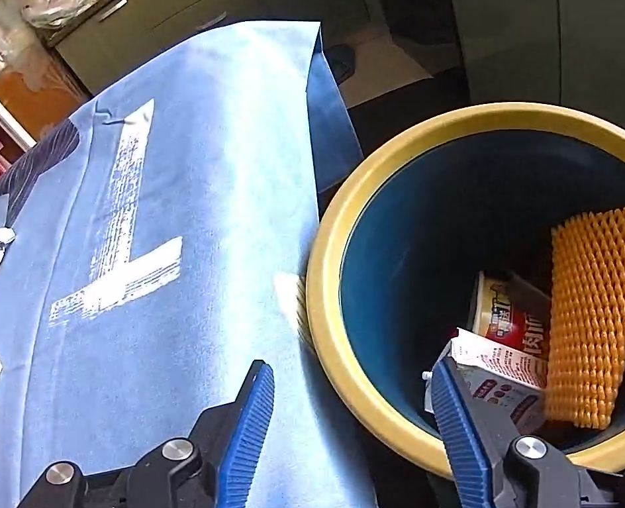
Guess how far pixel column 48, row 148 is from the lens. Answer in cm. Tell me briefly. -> Approximately 38.9 centimeters.
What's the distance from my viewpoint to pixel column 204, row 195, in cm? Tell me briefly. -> Close to 22.1 centimeters.
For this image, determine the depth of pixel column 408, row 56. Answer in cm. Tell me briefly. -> 148.6 centimeters from the camera.
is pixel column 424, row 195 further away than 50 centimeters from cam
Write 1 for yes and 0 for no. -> 0
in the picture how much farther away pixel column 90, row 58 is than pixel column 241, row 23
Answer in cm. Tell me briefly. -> 109.0 centimeters farther.
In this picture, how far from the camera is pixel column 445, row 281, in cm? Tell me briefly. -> Around 32.4 centimeters.
